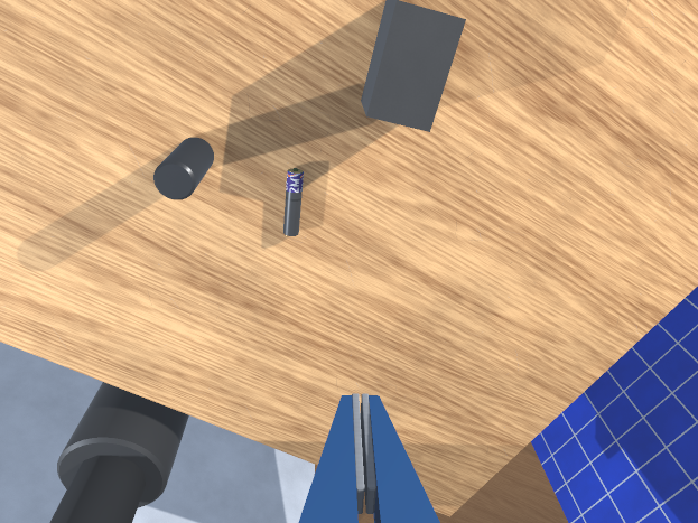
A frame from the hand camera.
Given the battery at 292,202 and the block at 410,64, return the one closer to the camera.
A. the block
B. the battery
A
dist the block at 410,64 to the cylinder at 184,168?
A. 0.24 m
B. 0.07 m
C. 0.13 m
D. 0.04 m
C
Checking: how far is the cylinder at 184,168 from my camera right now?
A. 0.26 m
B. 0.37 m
A
